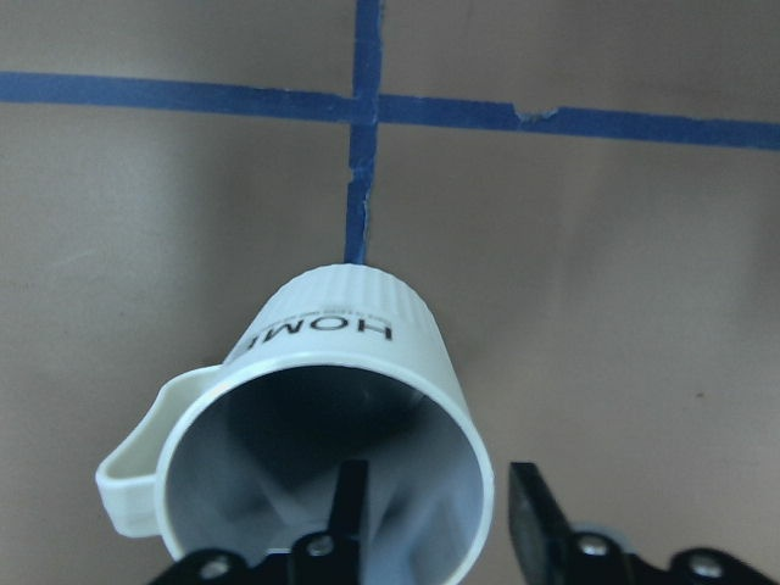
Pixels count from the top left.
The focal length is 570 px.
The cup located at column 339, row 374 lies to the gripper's left.
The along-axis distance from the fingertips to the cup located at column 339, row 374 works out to 7cm.
